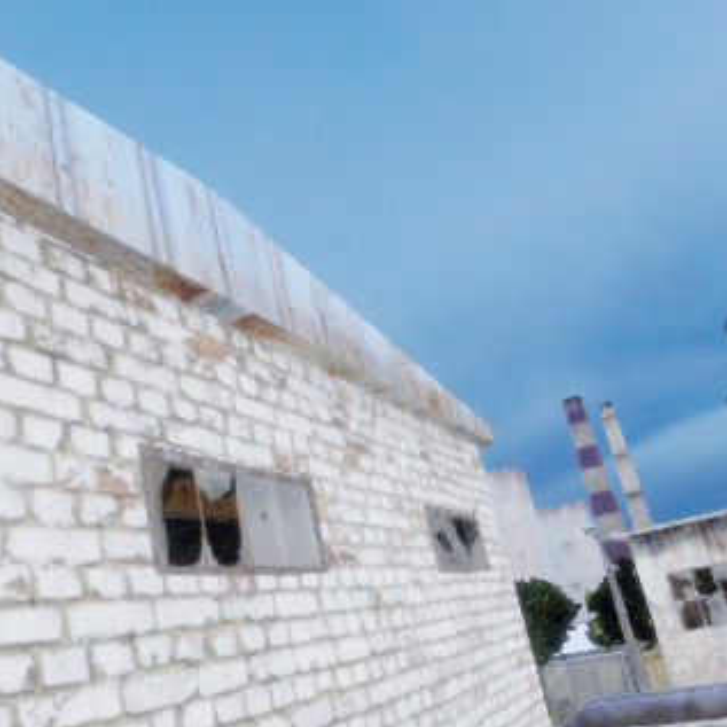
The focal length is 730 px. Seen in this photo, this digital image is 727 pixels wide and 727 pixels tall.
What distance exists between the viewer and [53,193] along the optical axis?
17.0 ft

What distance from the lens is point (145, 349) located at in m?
6.03

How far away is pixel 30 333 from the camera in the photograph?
4858 millimetres

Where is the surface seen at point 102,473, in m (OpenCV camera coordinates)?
(-1.88, 0.79, 4.98)

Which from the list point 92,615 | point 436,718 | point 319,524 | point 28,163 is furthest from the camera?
point 436,718

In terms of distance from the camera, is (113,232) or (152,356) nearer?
(113,232)

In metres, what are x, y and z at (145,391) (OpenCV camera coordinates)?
(-1.79, 0.23, 5.82)

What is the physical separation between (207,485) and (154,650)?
9432 mm

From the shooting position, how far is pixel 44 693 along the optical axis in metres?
3.82

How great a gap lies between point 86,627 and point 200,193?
447cm

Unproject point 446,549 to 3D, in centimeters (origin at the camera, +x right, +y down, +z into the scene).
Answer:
(161, 381, 1484)

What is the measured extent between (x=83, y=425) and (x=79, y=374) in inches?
15.6

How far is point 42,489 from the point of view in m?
4.41

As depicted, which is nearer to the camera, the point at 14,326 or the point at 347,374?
the point at 14,326

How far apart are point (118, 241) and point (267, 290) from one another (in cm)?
238

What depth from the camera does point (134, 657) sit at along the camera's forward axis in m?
4.58

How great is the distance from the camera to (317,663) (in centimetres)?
673

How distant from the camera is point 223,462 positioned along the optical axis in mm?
6547

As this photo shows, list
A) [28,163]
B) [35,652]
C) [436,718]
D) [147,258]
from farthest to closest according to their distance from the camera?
[436,718] > [147,258] > [28,163] > [35,652]

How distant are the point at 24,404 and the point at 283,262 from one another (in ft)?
14.7

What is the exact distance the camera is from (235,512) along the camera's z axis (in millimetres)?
14758

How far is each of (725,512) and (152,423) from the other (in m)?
32.6

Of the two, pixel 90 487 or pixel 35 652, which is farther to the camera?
pixel 90 487
